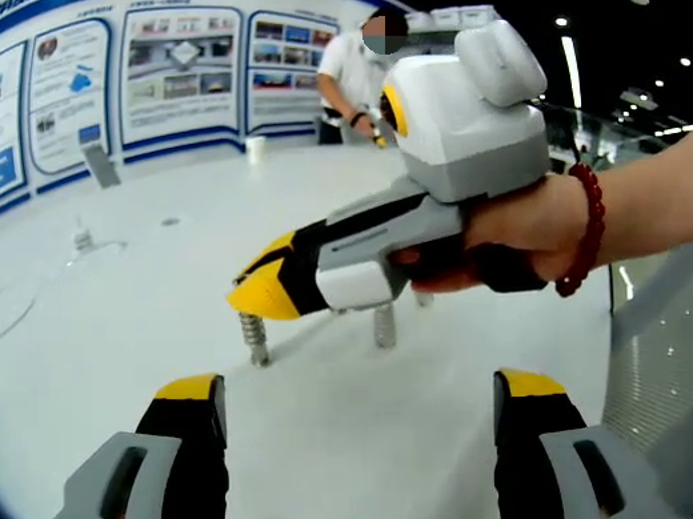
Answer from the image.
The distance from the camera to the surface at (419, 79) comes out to 9.0 centimeters.
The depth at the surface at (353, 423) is 15.4 centimeters.
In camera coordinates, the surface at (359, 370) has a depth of 19.3 centimeters.
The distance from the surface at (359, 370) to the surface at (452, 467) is 9.6 centimeters.
